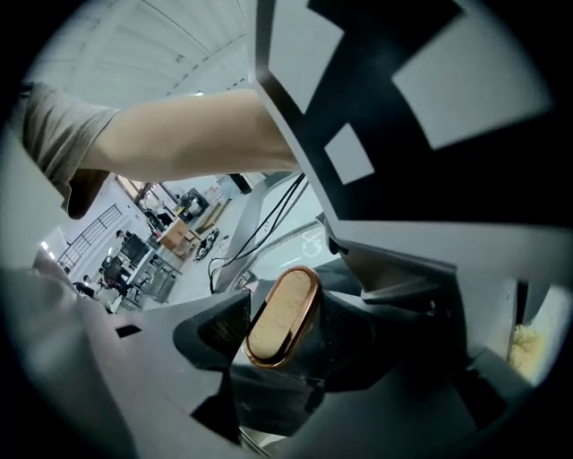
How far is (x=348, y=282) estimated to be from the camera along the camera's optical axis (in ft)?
0.45

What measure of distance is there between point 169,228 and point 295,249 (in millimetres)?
3490

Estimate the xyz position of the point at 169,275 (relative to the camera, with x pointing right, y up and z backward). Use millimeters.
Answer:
(-2595, -1095, -2363)

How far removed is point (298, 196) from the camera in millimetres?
368

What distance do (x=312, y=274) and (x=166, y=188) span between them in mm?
5353

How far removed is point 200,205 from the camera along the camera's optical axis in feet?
12.89

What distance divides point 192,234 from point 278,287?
145.10 inches

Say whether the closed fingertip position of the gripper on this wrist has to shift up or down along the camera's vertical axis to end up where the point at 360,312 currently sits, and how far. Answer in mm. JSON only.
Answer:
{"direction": "up", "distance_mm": 19}

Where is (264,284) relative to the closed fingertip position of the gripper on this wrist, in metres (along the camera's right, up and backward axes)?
(-0.026, -0.036, -0.089)

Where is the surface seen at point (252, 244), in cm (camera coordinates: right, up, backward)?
(-7.7, -4.1, -30.8)

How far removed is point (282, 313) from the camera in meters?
0.06

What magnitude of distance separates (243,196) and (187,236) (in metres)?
1.90

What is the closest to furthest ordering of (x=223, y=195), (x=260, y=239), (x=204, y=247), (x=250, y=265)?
(x=250, y=265) → (x=260, y=239) → (x=204, y=247) → (x=223, y=195)

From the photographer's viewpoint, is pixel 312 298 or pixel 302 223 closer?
pixel 312 298

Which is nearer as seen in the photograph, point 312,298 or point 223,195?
point 312,298

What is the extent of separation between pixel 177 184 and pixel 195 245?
2.53m

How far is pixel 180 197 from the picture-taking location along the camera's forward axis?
378.7cm

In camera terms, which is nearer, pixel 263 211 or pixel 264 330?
pixel 264 330

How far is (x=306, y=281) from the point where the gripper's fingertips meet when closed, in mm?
44

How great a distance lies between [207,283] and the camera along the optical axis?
1.73m

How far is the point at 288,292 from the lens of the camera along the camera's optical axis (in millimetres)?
71

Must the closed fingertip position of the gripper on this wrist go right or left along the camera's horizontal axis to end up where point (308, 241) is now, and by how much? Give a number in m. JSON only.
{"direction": "right", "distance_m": 0.043}

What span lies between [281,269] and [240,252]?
139mm

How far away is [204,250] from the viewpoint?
236.9 cm

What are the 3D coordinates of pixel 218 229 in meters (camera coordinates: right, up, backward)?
(-1.529, -0.057, -2.843)

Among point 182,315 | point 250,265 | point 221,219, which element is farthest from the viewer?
point 221,219

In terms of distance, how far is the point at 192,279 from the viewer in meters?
2.00
